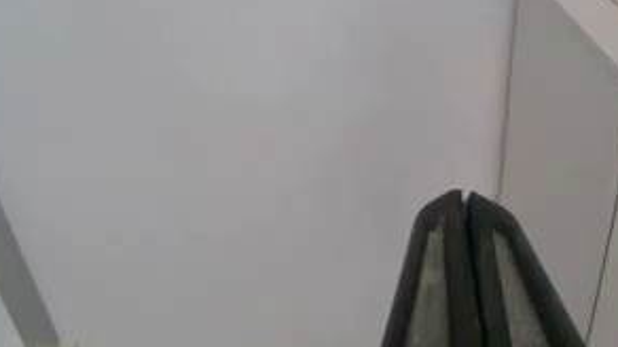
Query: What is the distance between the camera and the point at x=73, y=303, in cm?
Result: About 70.7 cm
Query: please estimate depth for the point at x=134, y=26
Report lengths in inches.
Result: About 22.9 in
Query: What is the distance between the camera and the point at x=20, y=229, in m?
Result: About 0.666 m
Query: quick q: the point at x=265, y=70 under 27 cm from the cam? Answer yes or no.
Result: No
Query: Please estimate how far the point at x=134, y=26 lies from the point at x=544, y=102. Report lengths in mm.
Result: About 326 mm
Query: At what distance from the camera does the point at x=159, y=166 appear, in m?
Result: About 0.640 m
